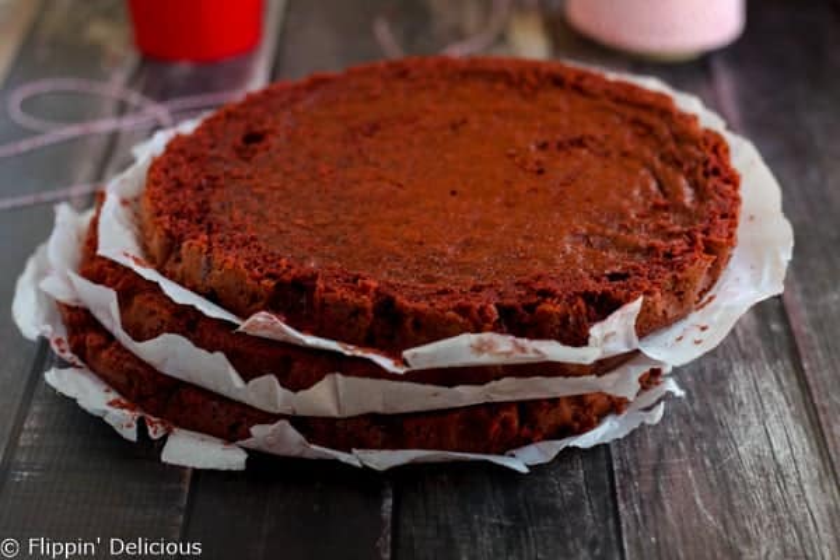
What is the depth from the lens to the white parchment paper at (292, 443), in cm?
78.0
